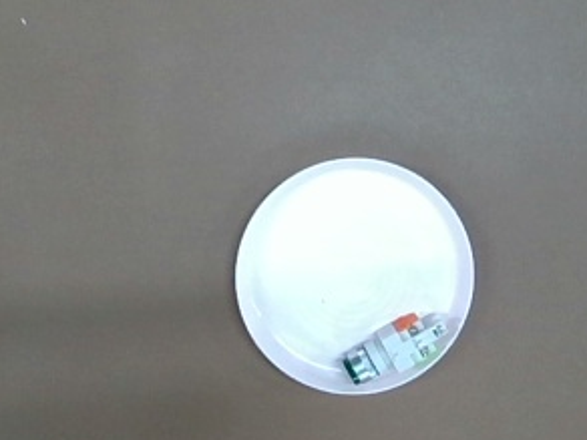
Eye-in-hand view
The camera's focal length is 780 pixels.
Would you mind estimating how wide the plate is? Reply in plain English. My estimate is 184 mm.
